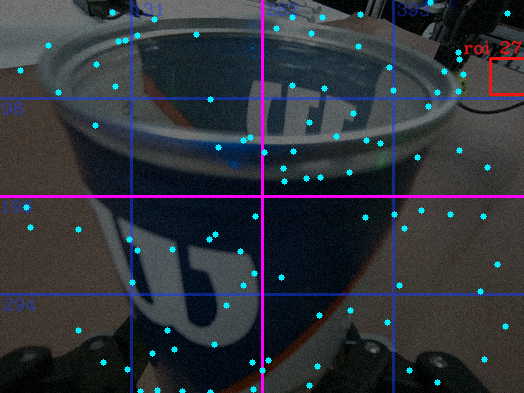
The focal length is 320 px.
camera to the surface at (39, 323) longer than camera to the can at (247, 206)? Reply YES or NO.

YES

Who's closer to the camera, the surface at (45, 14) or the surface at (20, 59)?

surface at (20, 59)

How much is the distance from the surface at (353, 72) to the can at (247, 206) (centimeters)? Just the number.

8.2

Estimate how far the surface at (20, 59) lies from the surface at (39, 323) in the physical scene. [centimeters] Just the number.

47.6

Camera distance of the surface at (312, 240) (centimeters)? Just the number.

7.4

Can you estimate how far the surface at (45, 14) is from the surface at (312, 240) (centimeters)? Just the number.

84.4

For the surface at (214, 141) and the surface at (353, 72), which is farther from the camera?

surface at (353, 72)

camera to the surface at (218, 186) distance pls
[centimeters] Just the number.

6.5

